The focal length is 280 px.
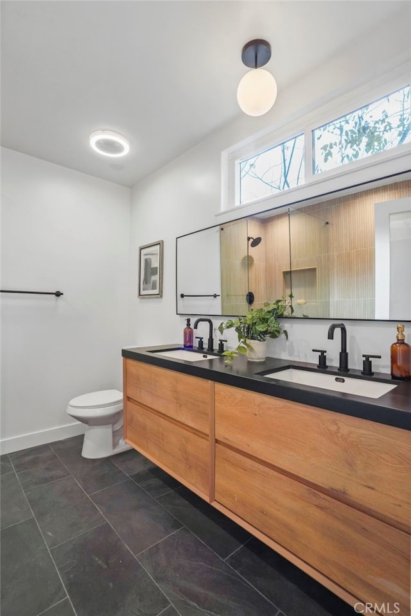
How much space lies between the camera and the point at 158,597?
114 cm

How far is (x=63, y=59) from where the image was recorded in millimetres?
1559

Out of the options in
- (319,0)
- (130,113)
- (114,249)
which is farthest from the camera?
(114,249)

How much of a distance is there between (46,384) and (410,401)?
2688mm

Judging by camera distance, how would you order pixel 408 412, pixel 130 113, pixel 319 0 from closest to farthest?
pixel 408 412
pixel 319 0
pixel 130 113

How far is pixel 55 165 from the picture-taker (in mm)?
2645

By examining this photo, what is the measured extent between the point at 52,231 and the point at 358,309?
8.47 feet

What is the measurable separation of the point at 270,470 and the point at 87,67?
2.23 metres

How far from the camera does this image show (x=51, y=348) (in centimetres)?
261

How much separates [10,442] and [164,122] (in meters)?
2.79

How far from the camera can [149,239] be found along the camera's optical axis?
2.84 metres

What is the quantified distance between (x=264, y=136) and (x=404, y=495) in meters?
1.99

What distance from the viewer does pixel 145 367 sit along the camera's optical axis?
73.1 inches

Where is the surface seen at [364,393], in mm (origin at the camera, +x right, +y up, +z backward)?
(682, -368, -1224)

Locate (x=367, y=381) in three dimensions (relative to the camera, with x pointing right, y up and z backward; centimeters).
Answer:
(70, -32, -123)

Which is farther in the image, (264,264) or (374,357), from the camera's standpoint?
(264,264)

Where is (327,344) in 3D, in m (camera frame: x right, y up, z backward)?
(0.64, -0.19, -1.49)

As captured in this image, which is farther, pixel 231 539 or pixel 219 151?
pixel 219 151

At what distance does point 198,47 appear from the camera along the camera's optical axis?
147 centimetres

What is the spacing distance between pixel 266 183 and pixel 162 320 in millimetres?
1453

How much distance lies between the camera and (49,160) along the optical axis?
259 cm

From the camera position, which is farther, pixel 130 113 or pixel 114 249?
pixel 114 249

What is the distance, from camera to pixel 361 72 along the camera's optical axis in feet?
4.64
